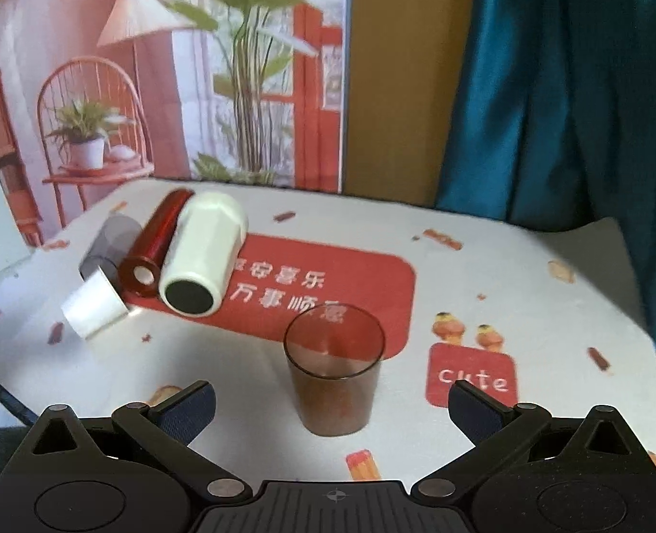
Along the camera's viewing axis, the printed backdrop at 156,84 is 0.711 meters out.
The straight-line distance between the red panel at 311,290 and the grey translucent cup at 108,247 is 0.259 meters.
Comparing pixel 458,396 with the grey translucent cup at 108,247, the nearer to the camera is pixel 458,396.
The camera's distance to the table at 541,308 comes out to 0.387 meters.
